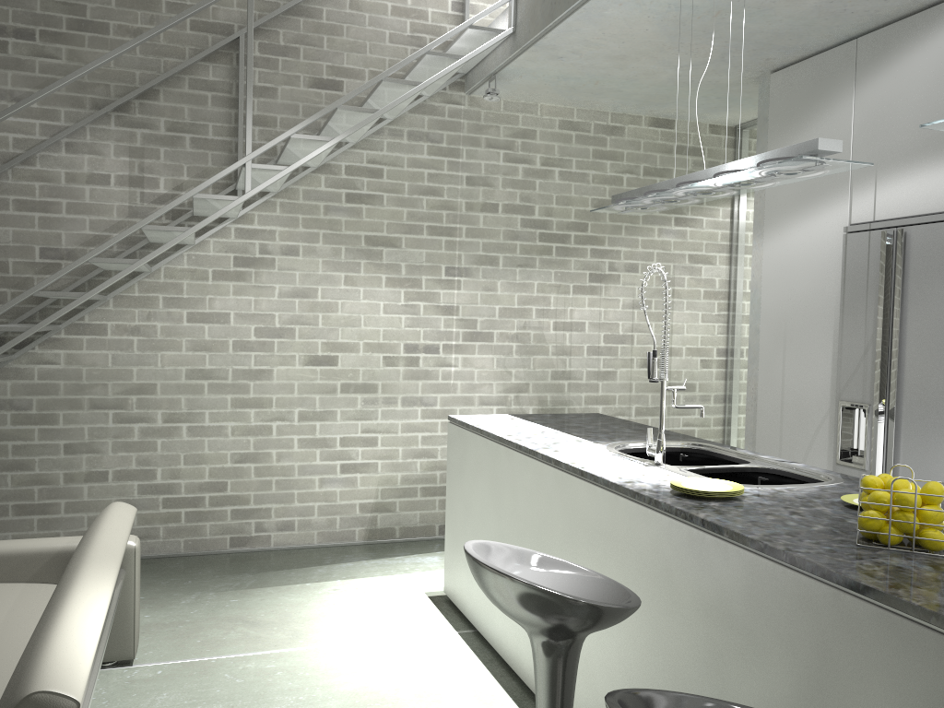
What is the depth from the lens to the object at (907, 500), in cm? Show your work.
Edges: (891, 498), (920, 500)
Actual span across the line of sight ~ 6.7 cm
Apparent span = sqrt((920 - 891)**2 + (500 - 498)**2) = 29 px
Focal length ~ 820 px
Distance = focal length * actual span / apparent span = 820 * 6.7 / 29 = 189.4 cm
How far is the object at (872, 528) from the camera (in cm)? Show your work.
Edges: (858, 525), (887, 525)
Actual span across the line of sight ~ 7.2 cm
Apparent span = 887 - 858 = 29 px
Distance = focal length * actual span / apparent span = 820 * 7.2 / 29 = 203.6 cm
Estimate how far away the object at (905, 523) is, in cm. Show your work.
Edges: (903, 508), (903, 534)
Actual span across the line of sight ~ 6.0 cm
Apparent span = 534 - 508 = 26 px
Distance = focal length * actual span / apparent span = 820 * 6.0 / 26 = 189.2 cm
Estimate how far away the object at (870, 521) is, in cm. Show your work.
Edges: (857, 521), (886, 521)
Actual span across the line of sight ~ 6.8 cm
Apparent span = 886 - 857 = 29 px
Distance = focal length * actual span / apparent span = 820 * 6.8 / 29 = 192.3 cm
